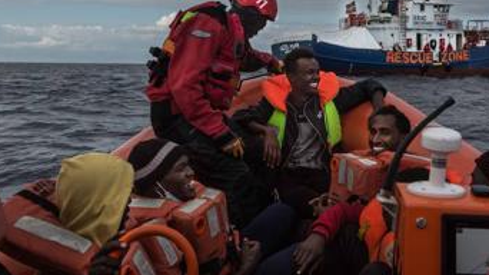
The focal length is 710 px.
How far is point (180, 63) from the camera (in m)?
3.837
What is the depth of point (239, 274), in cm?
290.3
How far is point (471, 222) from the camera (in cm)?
201.4
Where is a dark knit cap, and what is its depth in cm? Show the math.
Pixel: (153, 161)
Edge pixels: (135, 175), (175, 143)
Size in the image = √((175 - 135)² + (175 - 143)²) = 51 px
Physical size ≈ 20.0 cm
Depth = focal length × physical size / size in the image = 710 × 20.0 / 51 = 278.4 cm
